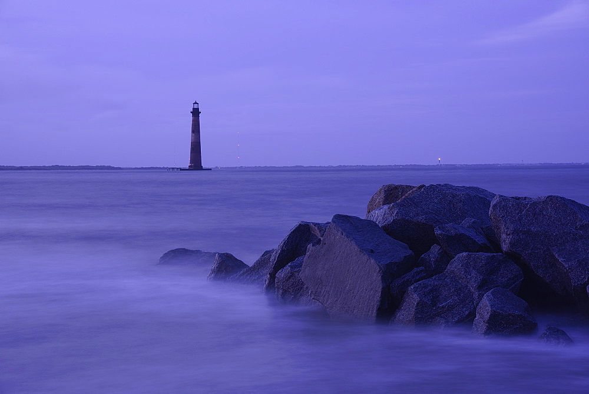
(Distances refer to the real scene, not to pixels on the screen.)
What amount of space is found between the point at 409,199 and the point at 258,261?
227 centimetres

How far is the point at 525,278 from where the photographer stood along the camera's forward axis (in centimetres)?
552

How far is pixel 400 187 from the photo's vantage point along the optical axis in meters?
7.86

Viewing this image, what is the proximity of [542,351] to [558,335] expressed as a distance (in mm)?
239

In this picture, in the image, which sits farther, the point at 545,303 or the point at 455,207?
the point at 455,207

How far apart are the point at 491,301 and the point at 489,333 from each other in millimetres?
285

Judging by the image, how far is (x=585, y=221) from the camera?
17.1 feet

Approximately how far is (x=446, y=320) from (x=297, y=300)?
1746 mm

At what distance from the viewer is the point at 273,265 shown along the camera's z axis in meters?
6.77

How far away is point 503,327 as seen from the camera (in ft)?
15.8

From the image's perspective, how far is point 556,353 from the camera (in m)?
4.60

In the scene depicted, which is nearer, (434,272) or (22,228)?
(434,272)

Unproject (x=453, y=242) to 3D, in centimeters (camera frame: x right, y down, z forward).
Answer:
(153, 44, 558)

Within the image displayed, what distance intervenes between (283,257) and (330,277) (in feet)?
4.01

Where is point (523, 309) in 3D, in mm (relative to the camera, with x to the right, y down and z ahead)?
(1950, 956, 4910)

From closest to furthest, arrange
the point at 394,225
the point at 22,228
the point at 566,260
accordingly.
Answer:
1. the point at 566,260
2. the point at 394,225
3. the point at 22,228

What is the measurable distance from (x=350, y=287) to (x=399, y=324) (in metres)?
0.56

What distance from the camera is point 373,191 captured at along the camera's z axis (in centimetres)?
3466

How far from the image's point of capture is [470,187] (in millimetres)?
7328

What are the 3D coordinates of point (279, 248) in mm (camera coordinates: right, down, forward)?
(-173, 596, 6641)

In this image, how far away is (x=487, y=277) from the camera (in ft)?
16.9

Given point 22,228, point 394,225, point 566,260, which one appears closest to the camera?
point 566,260
